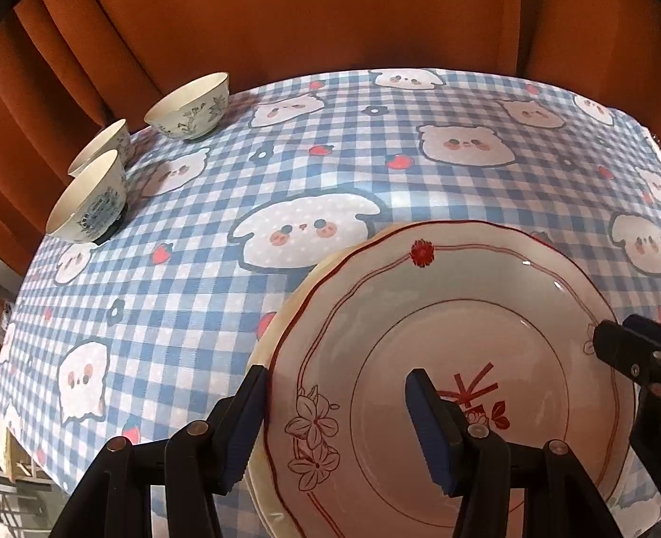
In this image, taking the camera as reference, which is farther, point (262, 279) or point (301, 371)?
point (262, 279)

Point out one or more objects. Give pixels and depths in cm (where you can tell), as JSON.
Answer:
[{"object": "orange curtain", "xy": [287, 13]}, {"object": "red-trimmed plate", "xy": [453, 345], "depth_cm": 12.7}, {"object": "tabletop", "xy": [335, 165], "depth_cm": 25.0}]

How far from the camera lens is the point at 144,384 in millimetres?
170

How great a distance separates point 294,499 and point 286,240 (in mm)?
169

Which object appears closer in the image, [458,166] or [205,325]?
[205,325]

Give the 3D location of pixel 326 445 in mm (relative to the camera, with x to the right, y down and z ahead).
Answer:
(-2, 70, 101)

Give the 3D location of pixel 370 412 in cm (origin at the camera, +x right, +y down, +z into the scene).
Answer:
(1.7, 6.2, 11.5)

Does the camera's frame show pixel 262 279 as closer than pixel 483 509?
No

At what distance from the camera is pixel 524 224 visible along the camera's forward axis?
18.9 cm

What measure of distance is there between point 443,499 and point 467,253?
114 millimetres

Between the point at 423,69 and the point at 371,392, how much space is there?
43.4 cm

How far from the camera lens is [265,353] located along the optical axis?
0.379 feet

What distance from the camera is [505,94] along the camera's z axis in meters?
0.310

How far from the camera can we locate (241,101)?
1.273 feet

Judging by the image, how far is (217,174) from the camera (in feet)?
0.927

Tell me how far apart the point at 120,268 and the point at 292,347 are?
236 mm

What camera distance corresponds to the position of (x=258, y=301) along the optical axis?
19.0 cm

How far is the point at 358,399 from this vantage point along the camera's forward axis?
117 mm
